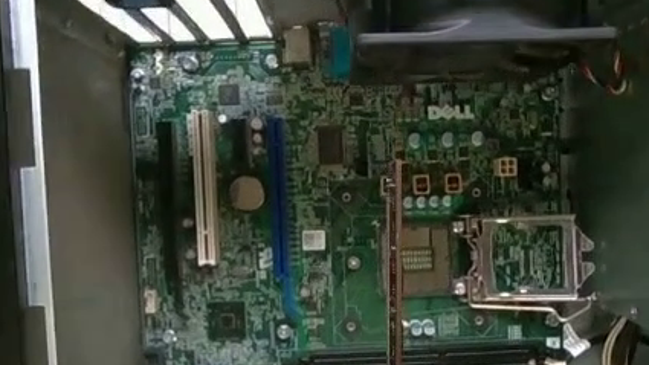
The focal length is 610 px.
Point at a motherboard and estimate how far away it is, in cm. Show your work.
Pixel: (263, 151)
Edges: (139, 258), (571, 242)
Span in pixels = √((571 - 139)² + (258 - 242)²) = 432 px
Actual span ≈ 24.3 cm
Depth = focal length · actual span / span in pixels = 610 · 24.3 / 432 = 34.3 cm
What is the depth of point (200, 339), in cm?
35.0
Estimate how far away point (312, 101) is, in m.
0.344
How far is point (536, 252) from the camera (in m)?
0.350
